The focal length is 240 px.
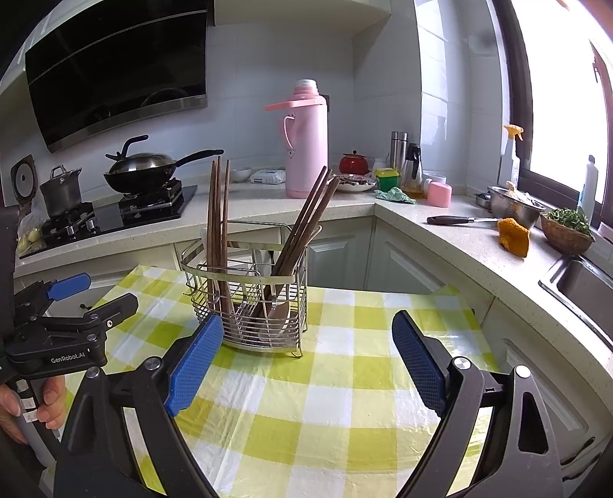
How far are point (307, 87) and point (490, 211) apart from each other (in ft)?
2.494

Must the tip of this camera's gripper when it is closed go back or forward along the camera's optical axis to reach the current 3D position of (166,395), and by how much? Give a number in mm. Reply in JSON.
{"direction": "back", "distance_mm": 73}

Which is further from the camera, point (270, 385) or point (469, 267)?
point (469, 267)

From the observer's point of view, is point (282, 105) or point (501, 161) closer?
point (282, 105)

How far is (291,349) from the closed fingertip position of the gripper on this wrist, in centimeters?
20.0

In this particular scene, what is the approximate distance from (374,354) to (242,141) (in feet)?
3.445

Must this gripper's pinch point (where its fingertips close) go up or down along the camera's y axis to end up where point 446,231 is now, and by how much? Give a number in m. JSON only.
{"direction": "up", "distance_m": 0.087}

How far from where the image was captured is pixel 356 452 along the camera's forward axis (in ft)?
0.617

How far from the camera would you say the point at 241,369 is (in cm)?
29.5

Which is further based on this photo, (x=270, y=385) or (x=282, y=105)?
(x=282, y=105)

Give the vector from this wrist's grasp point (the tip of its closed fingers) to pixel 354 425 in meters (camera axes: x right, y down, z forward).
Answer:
(0.053, 0.167, 0.092)

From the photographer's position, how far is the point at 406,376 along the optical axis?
0.279 metres

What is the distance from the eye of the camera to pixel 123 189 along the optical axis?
1.973ft

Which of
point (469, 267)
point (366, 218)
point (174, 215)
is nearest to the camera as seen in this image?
point (469, 267)

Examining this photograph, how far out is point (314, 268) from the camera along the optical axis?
29.18 inches

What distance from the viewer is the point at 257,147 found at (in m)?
1.045

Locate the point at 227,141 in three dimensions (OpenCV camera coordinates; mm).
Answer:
(-381, -527, 981)

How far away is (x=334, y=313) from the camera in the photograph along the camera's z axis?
15.91 inches

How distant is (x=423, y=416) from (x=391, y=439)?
0.175 feet

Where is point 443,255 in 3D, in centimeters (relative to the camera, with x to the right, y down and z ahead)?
(28.9, 0.6, 44.7)

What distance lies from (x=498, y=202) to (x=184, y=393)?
2.742 feet

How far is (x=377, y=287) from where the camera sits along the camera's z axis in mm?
773

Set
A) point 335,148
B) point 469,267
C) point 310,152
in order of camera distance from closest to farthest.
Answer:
point 469,267 → point 310,152 → point 335,148

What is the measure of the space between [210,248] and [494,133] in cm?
110.2

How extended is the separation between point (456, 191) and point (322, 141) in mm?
667

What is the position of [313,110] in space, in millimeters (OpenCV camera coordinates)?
(16, -403, 580)

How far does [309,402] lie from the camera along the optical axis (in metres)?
0.253
